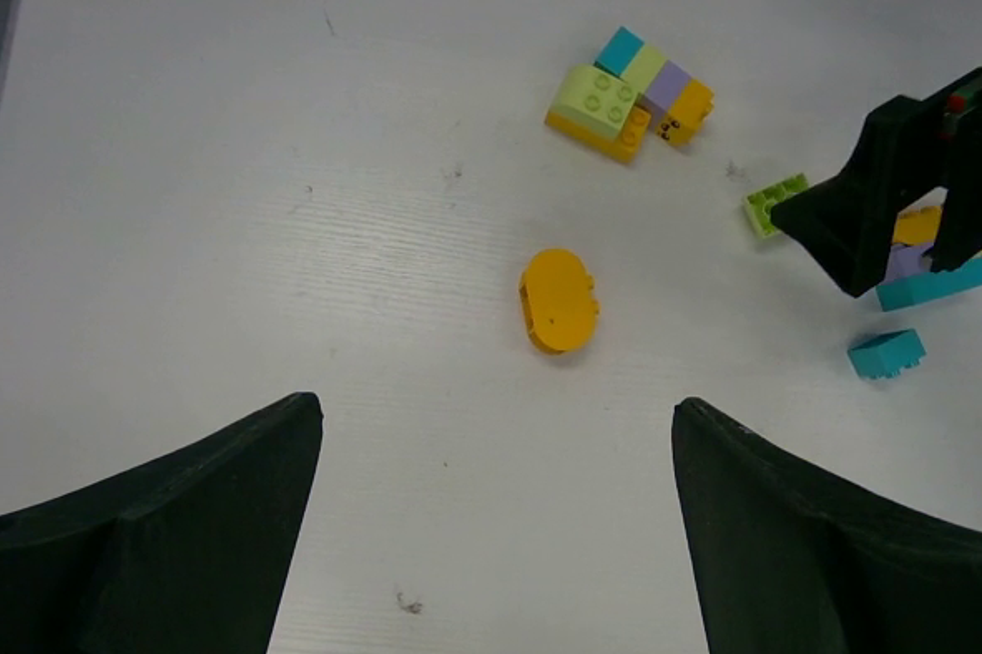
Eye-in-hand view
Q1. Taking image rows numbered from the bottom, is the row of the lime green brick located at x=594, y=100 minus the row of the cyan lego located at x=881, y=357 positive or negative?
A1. positive

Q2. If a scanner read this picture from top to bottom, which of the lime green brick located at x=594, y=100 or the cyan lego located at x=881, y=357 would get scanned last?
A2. the cyan lego

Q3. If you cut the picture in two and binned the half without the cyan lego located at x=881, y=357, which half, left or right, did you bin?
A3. left

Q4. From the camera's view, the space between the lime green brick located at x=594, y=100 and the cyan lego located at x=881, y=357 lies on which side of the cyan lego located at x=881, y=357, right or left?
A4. left

